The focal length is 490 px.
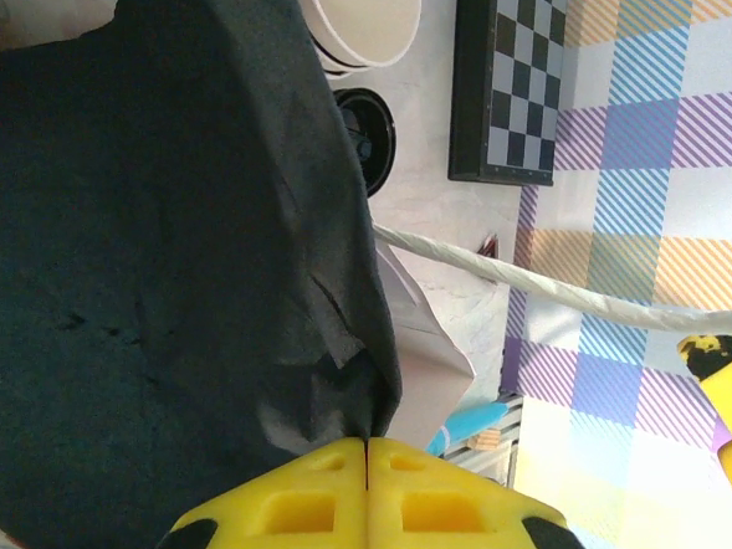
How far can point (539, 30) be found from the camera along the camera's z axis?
59.0cm

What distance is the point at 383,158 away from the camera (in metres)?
0.430

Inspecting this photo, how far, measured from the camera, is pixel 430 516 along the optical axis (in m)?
0.071

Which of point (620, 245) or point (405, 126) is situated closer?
point (405, 126)

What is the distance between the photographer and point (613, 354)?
68.1 cm

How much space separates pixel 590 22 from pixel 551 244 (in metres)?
0.317

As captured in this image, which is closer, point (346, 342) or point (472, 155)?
point (346, 342)

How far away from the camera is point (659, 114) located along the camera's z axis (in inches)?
24.98

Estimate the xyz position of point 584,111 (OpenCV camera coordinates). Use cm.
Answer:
(31.4, -23.4, 70.0)

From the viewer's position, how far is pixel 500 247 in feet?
2.205

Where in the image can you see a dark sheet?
(134, 230)

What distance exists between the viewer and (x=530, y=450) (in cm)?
77.4

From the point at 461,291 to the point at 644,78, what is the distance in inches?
14.79

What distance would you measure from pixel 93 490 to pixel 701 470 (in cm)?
70.0

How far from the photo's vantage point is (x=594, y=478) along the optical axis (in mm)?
705

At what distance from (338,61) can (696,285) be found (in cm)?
56.5

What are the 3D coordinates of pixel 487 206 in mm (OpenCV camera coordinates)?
(158, -88, 635)

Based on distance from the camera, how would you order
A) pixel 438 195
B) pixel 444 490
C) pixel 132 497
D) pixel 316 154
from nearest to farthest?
pixel 444 490 → pixel 316 154 → pixel 132 497 → pixel 438 195
